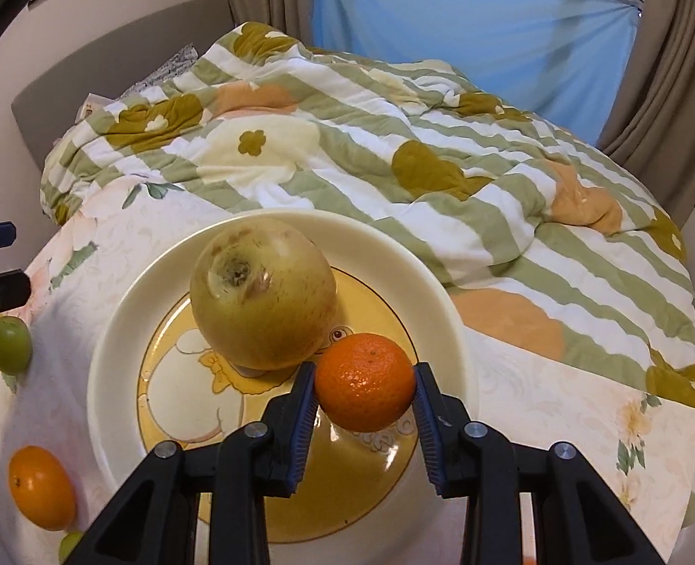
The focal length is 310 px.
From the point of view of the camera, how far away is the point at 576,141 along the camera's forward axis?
2.276 ft

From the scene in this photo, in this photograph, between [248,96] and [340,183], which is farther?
[248,96]

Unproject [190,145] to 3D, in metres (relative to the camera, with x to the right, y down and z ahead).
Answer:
(-0.382, -0.333, 0.622)

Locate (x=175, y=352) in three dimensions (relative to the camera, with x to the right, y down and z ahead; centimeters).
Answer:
(-10.4, 4.1, 16.0)

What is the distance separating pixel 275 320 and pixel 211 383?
0.230ft

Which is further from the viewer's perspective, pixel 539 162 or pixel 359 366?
pixel 539 162

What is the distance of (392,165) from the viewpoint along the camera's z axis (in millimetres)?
519

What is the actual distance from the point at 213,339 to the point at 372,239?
3.84 inches

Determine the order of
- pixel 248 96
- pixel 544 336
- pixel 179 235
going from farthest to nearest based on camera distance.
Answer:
pixel 248 96 > pixel 544 336 > pixel 179 235

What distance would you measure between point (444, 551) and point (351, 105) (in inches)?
31.42

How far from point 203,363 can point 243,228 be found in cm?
8.3

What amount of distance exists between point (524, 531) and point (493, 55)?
52.83 inches

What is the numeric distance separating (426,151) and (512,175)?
0.533 feet

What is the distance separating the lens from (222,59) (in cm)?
75.3

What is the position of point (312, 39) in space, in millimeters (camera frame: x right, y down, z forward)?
(-175, -1108, 1069)

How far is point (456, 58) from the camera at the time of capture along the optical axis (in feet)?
3.053

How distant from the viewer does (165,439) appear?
0.130 metres

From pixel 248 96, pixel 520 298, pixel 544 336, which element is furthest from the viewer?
pixel 248 96

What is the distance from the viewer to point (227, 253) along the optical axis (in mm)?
123

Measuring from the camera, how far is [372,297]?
0.574 feet

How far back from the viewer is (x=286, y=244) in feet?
0.412

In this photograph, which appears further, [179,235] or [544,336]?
[544,336]

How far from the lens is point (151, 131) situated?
27.08 inches
